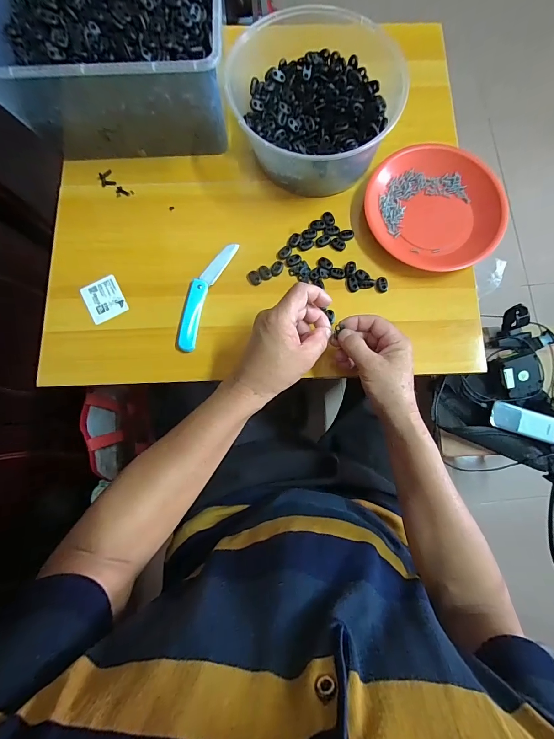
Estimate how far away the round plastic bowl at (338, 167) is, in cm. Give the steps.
Opposite edges: (316, 4), (316, 197)
Real span across the line of sight ≈ 26.3 cm
Apparent span = 197 − 4 = 193 px
Focal length ≈ 340 px
Depth = focal length × real span ÷ apparent span = 340 × 26.3 ÷ 193 = 46.3 cm
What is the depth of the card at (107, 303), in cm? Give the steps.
Opposite edges: (95, 281), (113, 319)
Real span across the line of sight ≈ 5.8 cm
Apparent span = √((113 − 95)² + (319 − 281)²) = 42 px
Depth = focal length × real span ÷ apparent span = 340 × 5.8 ÷ 42 = 47.0 cm
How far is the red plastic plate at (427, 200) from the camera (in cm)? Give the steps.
Opposite edges: (363, 207), (509, 207)
Real span across the line of sight ≈ 20.9 cm
Apparent span = 509 − 363 = 146 px
Depth = focal length × real span ÷ apparent span = 340 × 20.9 ÷ 146 = 48.7 cm
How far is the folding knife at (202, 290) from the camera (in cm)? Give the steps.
Opposite edges: (229, 244), (182, 352)
Real span across the line of sight ≈ 16.2 cm
Apparent span = √((229 − 182)² + (352 − 244)²) = 118 px
Depth = focal length × real span ÷ apparent span = 340 × 16.2 ÷ 118 = 46.7 cm
